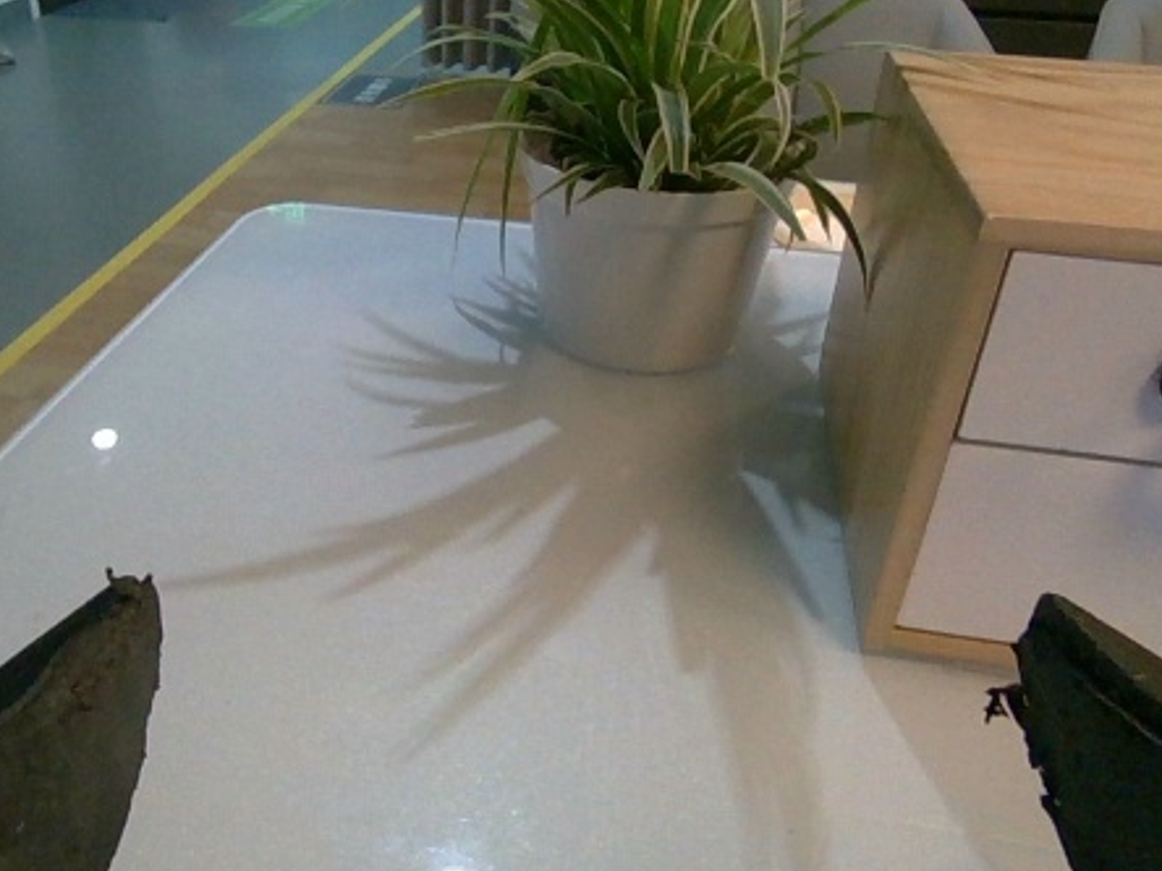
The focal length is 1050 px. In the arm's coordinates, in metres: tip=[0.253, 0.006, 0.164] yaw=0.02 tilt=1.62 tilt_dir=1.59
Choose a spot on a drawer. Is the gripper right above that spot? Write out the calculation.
Drawer: pixel (1082, 336)
Where the gripper would land: below the picture
Gap right in the picture ≈ 0.208 m
Gap up in the picture ≈ 0.259 m
Picture right, in the arm's axes = (cos(yaw), sin(yaw)) = (cos(0.02), sin(0.02)) = (1.000, 0.020)
Picture up, in the arm's axes = (-sin(yaw), cos(yaw)) = (-0.020, 1.000)
Move = gap right × picture right + gap up × picture up = 0.208 × (1.000, 0.020) + 0.259 × (-0.020, 1.000) = (0.203, 0.263) m
New position = tip + move = (0.253, 0.006) + (0.203, 0.263) = (0.456, 0.269) m
Distance to move = √(0.203² + 0.263²) = 0.332 m
Lined up (within 0.02 m)? 0.332 ≥ 0.02, so no
